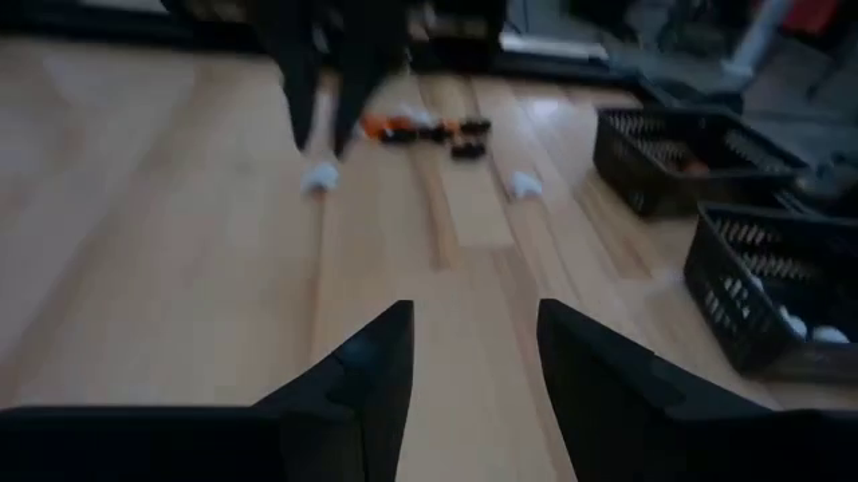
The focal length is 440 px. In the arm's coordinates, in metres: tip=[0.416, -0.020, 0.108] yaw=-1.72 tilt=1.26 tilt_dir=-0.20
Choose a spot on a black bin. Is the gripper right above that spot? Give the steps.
Black bin: at (772, 259)
Where the gripper would land: below the image
Gap right in the image: about 0.251 m
Gap up in the image: about 0.165 m
Image right, in the arm's axes = (cos(yaw), sin(yaw)) = (cos(-1.72), sin(-1.72)) = (-0.149, -0.989)
Image up, in the arm's axes = (-sin(yaw), cos(yaw)) = (0.989, -0.149)
Move = gap right * image right + gap up * image up = 0.251 * (-0.149, -0.989) + 0.165 * (0.989, -0.149) = (0.126, -0.273) m
Target = tip + move = (0.416, -0.020) + (0.126, -0.273) = (0.542, -0.293) m
Length of the move = sqrt(0.126^2 + (-0.273)^2) = 0.301 m
Lined up (within 0.02 m)? 0.301 >= 0.02, so no
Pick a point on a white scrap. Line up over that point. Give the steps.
White scrap: at (319, 178)
Where the gripper would land: below the image
Gap right in the image: about -0.085 m
Gap up in the image: about 0.218 m
Image right, in the arm's axes = (cos(yaw), sin(yaw)) = (cos(-1.72), sin(-1.72)) = (-0.149, -0.989)
Image up, in the arm's axes = (-sin(yaw), cos(yaw)) = (0.989, -0.149)
Move = gap right * image right + gap up * image up = -0.085 * (-0.149, -0.989) + 0.218 * (0.989, -0.149) = (0.228, 0.052) m
Target = tip + move = (0.416, -0.020) + (0.228, 0.052) = (0.644, 0.032) m
Length of the move = sqrt(0.228^2 + 0.052^2) = 0.234 m
Lined up before moving (within 0.02 m)? 0.234 >= 0.02, so no
